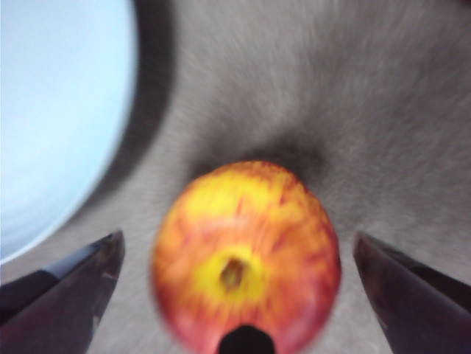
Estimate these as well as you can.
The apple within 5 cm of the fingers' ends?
Yes
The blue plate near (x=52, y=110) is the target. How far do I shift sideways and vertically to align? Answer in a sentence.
I'd say 9.6 cm left and 4.2 cm up.
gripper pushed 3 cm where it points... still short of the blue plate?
Yes
